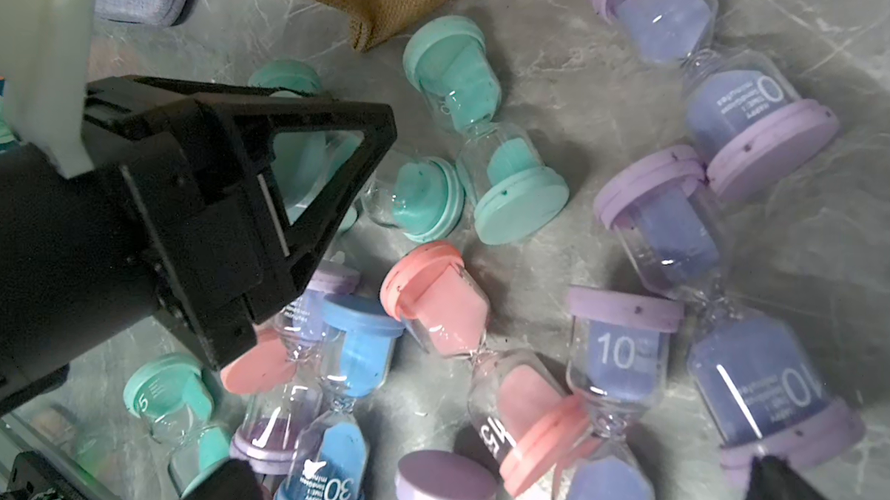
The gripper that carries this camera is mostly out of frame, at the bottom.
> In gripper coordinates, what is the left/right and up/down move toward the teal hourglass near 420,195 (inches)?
The gripper should go 1.4 inches to the left and 0.8 inches down.
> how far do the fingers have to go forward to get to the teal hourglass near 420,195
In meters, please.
Looks like 0.163 meters.
